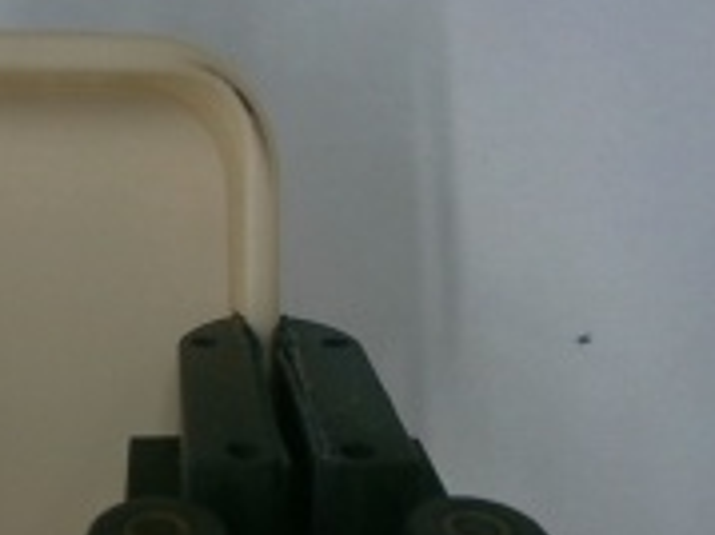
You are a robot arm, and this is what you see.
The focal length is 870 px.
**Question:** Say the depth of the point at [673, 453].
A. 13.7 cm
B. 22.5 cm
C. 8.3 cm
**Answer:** A

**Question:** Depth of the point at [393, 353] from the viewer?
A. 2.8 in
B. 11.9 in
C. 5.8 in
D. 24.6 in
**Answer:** C

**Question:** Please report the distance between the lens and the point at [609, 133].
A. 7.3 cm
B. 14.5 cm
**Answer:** B

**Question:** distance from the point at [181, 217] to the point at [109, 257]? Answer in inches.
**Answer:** 0.4 in

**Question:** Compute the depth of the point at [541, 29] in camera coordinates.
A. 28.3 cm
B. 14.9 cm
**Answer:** B

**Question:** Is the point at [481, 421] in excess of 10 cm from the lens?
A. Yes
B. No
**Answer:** A

